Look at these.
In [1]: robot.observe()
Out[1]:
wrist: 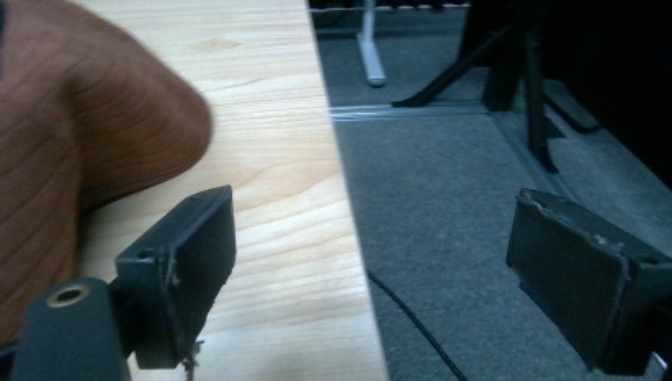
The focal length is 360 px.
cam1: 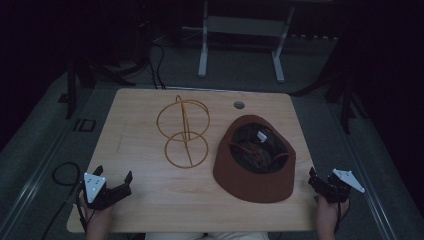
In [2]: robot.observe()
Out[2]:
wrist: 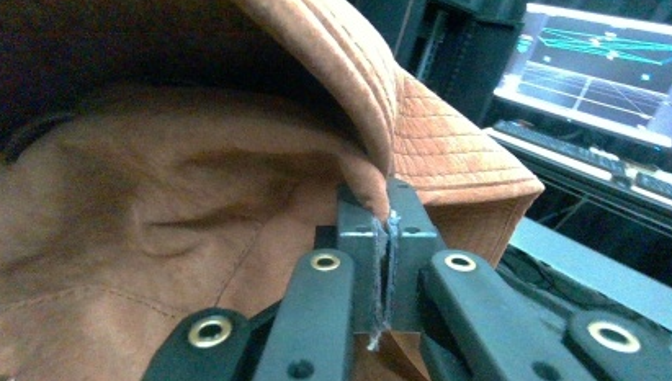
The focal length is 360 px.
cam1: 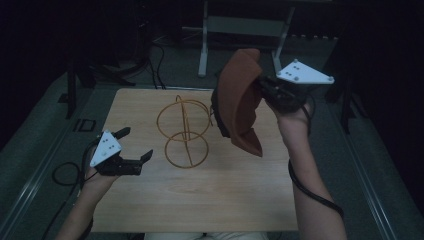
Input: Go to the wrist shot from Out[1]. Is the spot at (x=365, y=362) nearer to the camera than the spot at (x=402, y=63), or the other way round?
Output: the spot at (x=365, y=362)
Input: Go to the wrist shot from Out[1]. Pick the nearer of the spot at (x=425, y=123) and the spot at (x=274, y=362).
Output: the spot at (x=274, y=362)
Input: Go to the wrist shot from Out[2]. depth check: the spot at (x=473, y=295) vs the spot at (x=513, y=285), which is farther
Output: the spot at (x=513, y=285)
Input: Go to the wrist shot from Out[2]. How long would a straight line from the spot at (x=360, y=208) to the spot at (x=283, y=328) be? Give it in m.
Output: 0.04 metres
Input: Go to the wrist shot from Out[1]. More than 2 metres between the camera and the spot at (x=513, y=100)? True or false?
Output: false
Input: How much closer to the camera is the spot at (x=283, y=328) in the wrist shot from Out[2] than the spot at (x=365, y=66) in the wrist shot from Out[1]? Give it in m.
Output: 1.48 metres
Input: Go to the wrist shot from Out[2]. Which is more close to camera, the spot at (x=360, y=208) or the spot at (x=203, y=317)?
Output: the spot at (x=203, y=317)
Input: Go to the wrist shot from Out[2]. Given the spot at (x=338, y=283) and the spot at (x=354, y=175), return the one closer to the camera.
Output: the spot at (x=338, y=283)
